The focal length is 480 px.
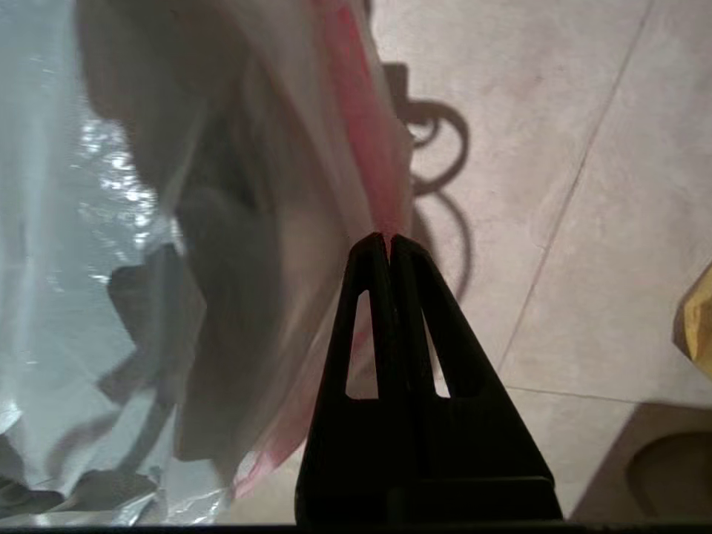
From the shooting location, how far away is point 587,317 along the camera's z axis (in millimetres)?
476

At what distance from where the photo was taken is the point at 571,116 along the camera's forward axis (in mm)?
388

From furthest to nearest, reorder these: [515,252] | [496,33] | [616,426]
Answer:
[616,426]
[515,252]
[496,33]

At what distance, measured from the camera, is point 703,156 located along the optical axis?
0.408 meters

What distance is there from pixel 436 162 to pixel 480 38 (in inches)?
3.79

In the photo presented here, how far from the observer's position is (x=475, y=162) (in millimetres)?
400

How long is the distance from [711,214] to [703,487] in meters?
0.290

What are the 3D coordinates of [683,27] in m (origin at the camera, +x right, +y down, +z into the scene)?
(0.244, -0.179, 0.358)

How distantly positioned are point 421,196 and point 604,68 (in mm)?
170

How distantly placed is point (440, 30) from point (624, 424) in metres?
0.473

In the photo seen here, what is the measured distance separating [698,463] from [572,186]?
1.179ft

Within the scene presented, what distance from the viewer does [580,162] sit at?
0.406 meters

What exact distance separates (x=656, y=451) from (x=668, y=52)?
0.439 m

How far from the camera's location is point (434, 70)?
36.5 centimetres

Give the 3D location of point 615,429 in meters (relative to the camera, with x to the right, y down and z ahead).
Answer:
(0.298, 0.187, 0.549)

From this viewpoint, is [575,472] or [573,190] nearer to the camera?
[573,190]

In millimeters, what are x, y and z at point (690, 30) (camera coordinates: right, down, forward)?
(250, -177, 359)

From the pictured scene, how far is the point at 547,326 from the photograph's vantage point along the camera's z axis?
47.7 centimetres

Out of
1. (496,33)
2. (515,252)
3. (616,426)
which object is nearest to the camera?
(496,33)

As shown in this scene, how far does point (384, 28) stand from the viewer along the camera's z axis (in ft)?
1.150

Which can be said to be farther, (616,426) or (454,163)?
(616,426)

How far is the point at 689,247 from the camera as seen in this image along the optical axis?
0.449 m
